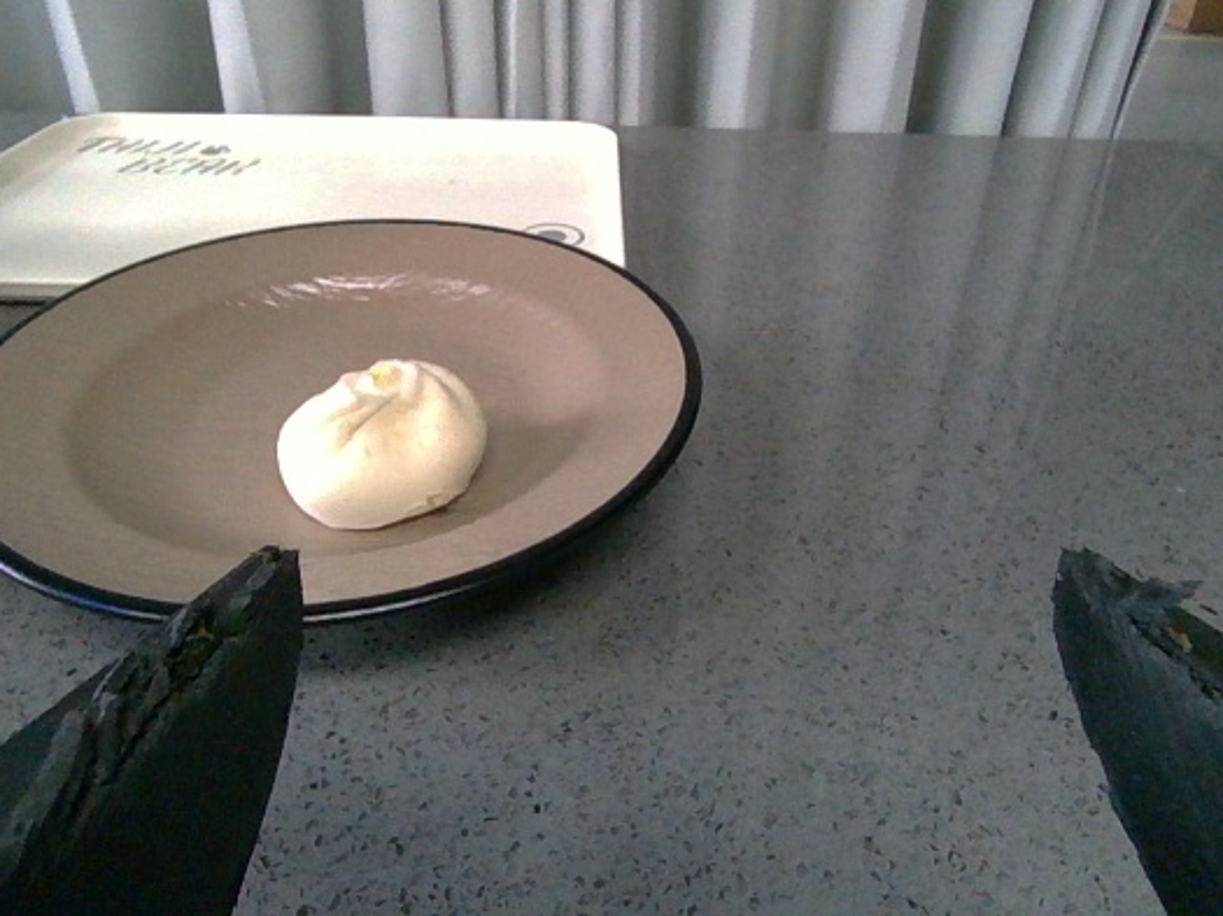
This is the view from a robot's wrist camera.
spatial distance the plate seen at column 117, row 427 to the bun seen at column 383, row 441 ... 4.1 inches.
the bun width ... 2.3 inches.
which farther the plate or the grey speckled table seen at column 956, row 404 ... The grey speckled table.
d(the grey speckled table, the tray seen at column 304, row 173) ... 16.4 inches.
